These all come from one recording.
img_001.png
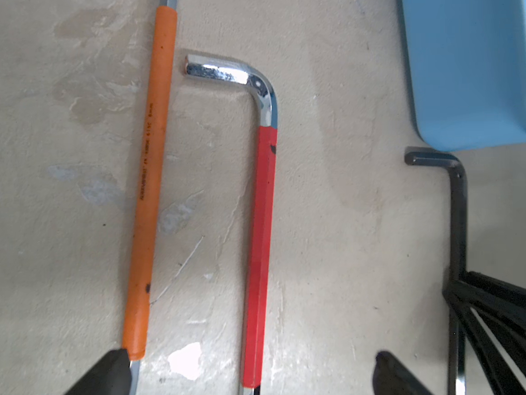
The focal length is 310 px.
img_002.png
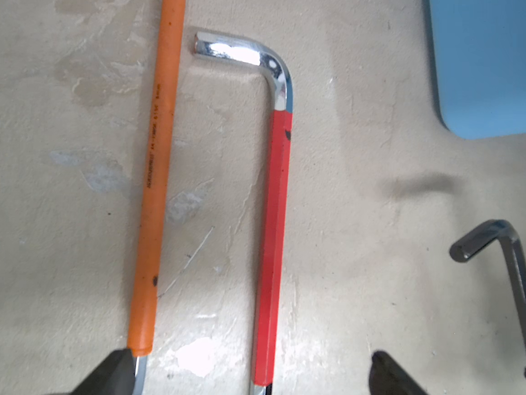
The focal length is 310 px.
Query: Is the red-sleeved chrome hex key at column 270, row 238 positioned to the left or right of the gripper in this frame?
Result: Right.
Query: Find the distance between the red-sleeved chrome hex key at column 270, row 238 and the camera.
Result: 15.1 cm.
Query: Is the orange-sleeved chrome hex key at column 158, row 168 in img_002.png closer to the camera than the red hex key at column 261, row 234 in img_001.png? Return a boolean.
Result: True
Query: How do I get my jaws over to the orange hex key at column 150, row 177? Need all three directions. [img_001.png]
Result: Left: 4.5 cm, then up: 3.0 cm, then forward: 7.2 cm.
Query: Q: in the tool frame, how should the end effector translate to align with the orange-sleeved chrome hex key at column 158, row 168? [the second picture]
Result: Left: 3.8 cm, then up: 3.7 cm.
